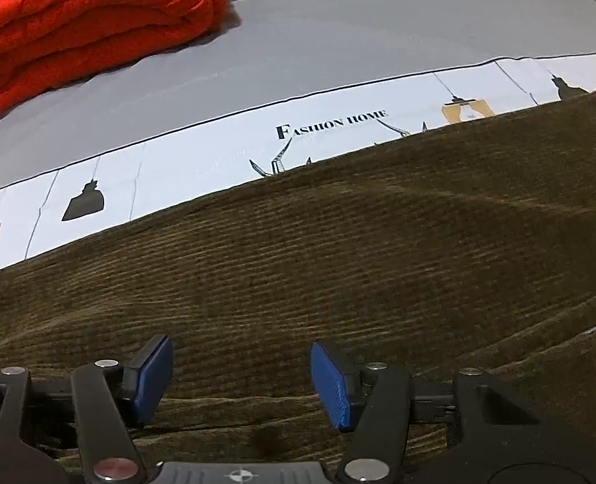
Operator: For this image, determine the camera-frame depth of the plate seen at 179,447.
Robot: This photo doesn't show any plate.
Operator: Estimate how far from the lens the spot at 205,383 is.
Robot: About 275 millimeters from the camera.
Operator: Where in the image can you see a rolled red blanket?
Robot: 87,13
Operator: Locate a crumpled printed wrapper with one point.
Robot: I can't spot any crumpled printed wrapper.
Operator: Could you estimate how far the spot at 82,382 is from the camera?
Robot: That's 80 millimeters.
